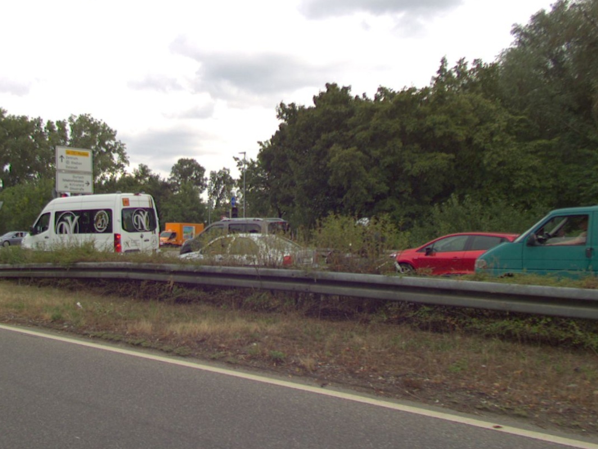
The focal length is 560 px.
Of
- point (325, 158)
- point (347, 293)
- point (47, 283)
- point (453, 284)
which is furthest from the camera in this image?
point (325, 158)

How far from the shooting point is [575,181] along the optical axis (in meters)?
33.4

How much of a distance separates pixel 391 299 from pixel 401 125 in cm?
2809

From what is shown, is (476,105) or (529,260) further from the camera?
(476,105)

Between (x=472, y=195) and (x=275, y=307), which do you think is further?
(x=472, y=195)

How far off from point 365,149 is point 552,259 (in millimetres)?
24933

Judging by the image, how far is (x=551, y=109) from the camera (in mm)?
37694

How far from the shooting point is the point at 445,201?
36883 mm

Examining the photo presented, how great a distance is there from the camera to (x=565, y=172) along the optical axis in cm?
3554

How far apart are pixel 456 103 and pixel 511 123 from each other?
3466 mm

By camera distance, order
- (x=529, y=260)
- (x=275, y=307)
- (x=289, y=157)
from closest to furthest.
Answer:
1. (x=275, y=307)
2. (x=529, y=260)
3. (x=289, y=157)

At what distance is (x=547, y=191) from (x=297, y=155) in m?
16.1

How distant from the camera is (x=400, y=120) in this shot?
1298 inches

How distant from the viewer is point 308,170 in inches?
1514

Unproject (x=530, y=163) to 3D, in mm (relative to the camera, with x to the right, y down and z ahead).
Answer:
(13154, -3430, 34872)

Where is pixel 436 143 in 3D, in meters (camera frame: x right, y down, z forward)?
(7.64, -4.44, 33.37)

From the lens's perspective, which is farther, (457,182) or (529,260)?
(457,182)

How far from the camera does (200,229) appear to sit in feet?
30.2

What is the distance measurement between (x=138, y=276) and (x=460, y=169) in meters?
32.5

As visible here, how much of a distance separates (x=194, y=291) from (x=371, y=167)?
84.3ft

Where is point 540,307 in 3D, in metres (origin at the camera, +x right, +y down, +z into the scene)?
(2.49, 0.84, 6.31)

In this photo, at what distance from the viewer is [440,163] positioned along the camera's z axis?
31.3 m

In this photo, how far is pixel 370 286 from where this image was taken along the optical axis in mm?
7382
